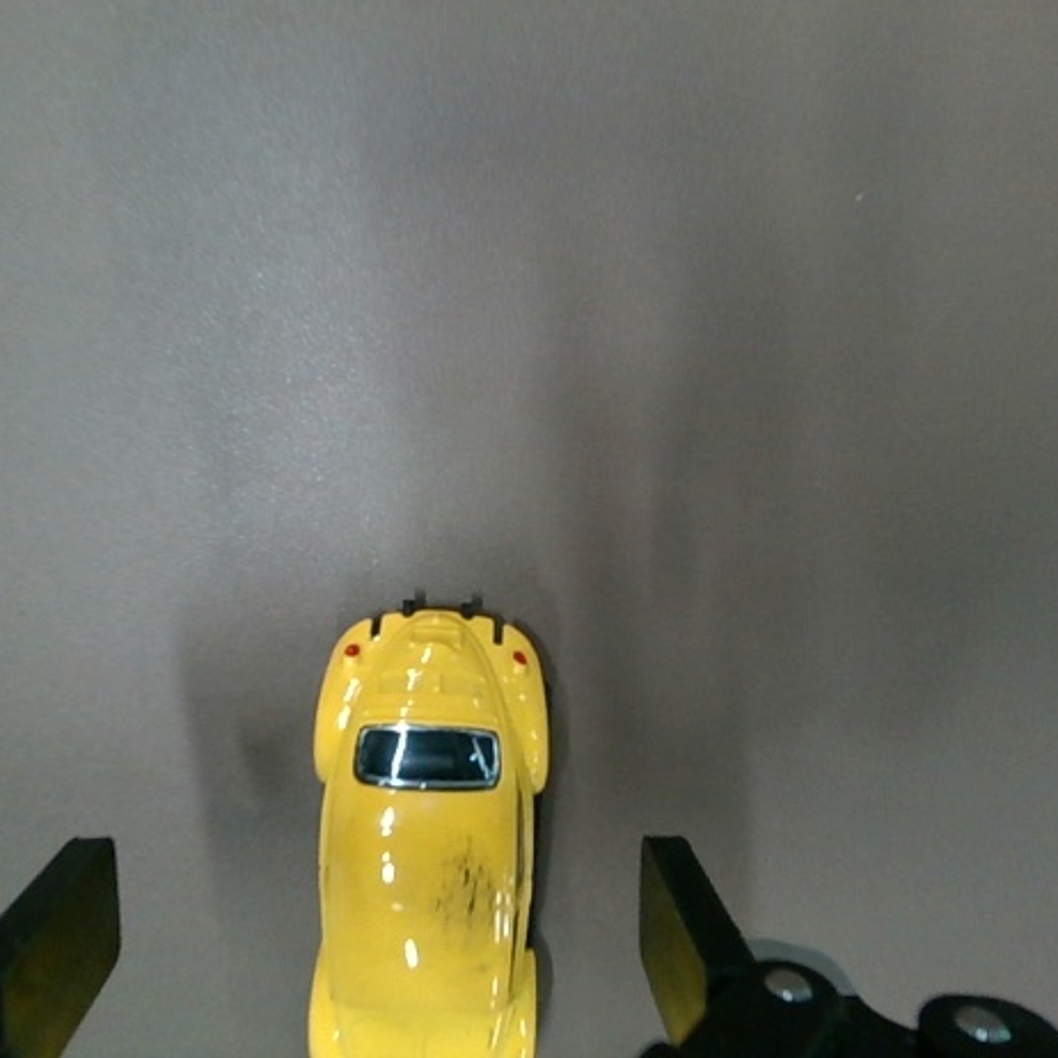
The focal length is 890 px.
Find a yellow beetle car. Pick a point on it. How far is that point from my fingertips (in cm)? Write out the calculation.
Where the fingertips would meet: at (382, 853), depth ≈ 16.4 cm
Yellow beetle car: at (433, 701), depth ≈ 15.7 cm
Forward = object depth - fingertip depth = 15.7 - 16.4 = -0.7 cm
Right of the fingertips ≈ 1.0 cm
Down from the fingertips ≈ -3.0 cm
Distance = √(forward² + right² + down²) = √((-0.7)² + 1.0² + (-3.0)²) = 3.2 cm
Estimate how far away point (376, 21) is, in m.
0.161
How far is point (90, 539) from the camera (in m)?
0.179
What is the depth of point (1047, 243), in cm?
16.0
